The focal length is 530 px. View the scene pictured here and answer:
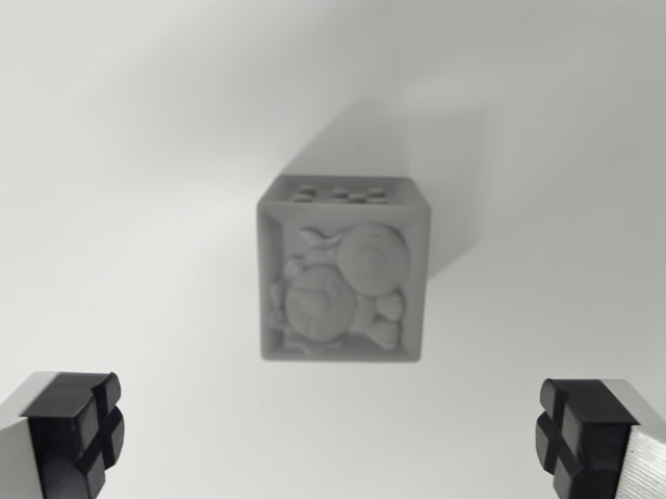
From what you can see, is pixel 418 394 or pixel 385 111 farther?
pixel 418 394

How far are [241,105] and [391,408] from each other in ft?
0.489

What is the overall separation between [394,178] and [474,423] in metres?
0.123

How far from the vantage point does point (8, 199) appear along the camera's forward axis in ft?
0.713

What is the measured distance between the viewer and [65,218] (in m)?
0.219

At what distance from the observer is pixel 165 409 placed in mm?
246

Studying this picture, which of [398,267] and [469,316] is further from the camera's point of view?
[469,316]

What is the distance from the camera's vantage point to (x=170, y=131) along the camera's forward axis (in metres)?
0.208

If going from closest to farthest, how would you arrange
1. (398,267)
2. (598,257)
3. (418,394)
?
1. (398,267)
2. (598,257)
3. (418,394)

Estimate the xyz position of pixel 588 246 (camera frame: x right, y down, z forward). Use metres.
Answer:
(0.103, -0.002, 0.221)

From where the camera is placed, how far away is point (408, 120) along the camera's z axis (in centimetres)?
20.6

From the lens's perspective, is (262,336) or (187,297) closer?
(262,336)

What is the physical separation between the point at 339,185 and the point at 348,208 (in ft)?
0.133

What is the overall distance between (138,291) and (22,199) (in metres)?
0.059

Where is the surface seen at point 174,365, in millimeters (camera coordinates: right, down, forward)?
(-76, 52, 239)

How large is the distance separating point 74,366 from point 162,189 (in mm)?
94

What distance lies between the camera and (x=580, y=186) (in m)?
0.214

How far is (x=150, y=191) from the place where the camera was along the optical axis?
0.707ft

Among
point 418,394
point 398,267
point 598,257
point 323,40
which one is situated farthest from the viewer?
point 418,394

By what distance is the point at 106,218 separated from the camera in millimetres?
219

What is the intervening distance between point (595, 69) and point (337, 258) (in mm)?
124

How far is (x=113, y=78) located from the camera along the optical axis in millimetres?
203

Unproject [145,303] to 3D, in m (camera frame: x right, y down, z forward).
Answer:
(-0.085, 0.023, 0.230)
